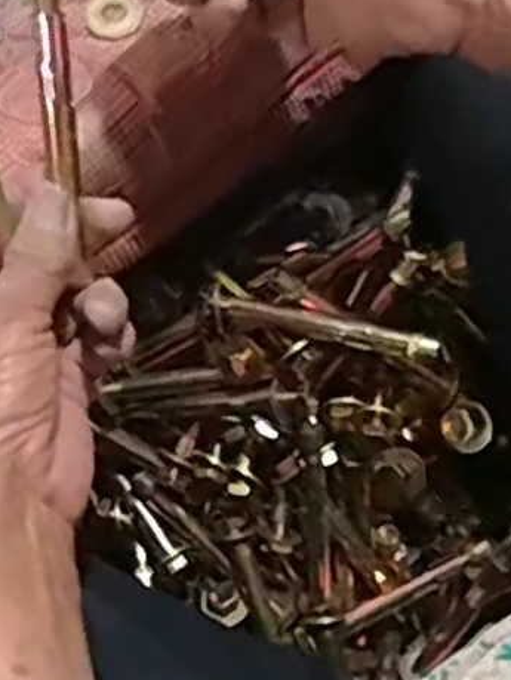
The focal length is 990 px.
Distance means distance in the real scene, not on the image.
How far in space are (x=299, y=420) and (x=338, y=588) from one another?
0.367 ft

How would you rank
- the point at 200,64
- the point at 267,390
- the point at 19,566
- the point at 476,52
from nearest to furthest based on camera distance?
the point at 19,566 < the point at 476,52 < the point at 200,64 < the point at 267,390

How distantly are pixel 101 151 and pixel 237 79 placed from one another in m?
0.074

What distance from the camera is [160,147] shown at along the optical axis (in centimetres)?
43.2

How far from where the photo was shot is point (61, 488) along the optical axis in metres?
0.332

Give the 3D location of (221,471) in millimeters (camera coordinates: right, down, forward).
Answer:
(-17, 67, 497)

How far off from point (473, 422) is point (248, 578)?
0.144 metres

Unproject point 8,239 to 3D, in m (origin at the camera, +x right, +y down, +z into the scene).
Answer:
(-0.088, -0.035, 0.357)

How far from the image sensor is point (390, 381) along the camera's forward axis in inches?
19.36

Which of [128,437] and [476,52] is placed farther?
[128,437]

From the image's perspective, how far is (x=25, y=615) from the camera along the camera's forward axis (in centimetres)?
29.7

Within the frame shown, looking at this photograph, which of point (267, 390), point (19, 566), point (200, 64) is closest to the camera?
point (19, 566)

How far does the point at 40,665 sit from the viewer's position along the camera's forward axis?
29.0 cm

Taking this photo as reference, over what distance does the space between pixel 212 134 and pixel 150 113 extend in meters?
0.041

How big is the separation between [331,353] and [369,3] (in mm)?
168

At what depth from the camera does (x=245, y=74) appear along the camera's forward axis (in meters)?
0.450

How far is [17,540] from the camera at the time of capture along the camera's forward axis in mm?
309

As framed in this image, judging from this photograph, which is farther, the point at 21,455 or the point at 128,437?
the point at 128,437

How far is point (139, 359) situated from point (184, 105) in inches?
5.36

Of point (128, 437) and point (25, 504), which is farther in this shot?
point (128, 437)

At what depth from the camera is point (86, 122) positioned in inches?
16.20

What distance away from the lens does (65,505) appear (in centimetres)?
33.3

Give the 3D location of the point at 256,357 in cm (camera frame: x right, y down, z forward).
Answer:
(0.1, 0.9, 47.2)
